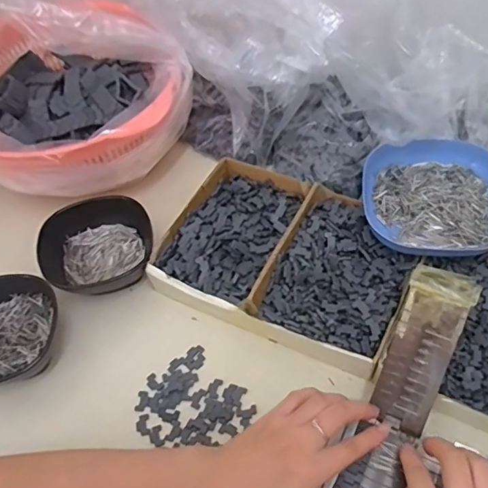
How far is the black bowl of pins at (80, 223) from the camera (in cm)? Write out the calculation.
Edges: (36, 245), (153, 245)
Physical size ≈ 12.0 cm
Apparent size = 153 - 36 = 117 px
Focal length ≈ 480 px
Distance from the camera = focal length * physical size / apparent size = 480 * 12.0 / 117 = 49.2 cm
